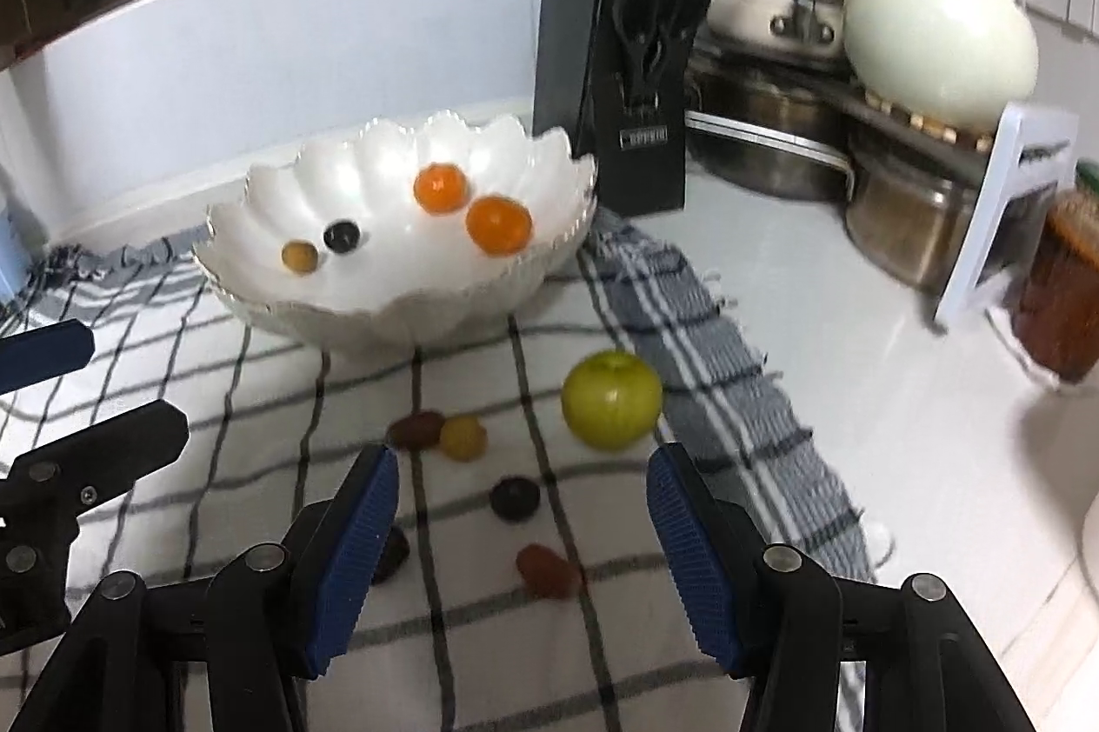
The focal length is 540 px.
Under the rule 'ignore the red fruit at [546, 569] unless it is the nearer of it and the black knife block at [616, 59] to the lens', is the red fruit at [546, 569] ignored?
no

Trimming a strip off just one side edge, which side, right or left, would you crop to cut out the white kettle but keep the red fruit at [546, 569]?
right

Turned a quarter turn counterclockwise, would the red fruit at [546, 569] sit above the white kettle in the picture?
no

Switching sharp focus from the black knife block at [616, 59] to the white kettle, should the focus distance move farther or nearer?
nearer

